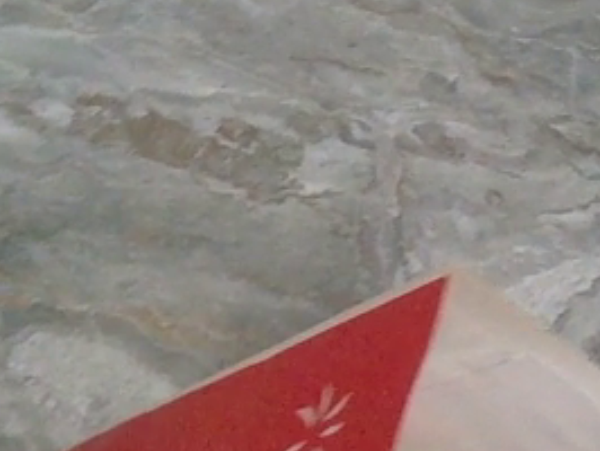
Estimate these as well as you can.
Operator: Range to point (53, 43) in m? Roughly is fine.
Robot: 0.44 m.
Operator: depth check: point (404, 68) beyond point (201, 278)?
Robot: Yes.
Operator: How far into the scene is point (413, 246), counting from the camera in m? Roughly is fine.
Robot: 0.51 m.
Operator: Distance of point (246, 84) from the lens in m? Roughly is fine.
Robot: 0.49 m.
Operator: Is point (553, 21) less than 0.35 m from the camera?
Robot: No.
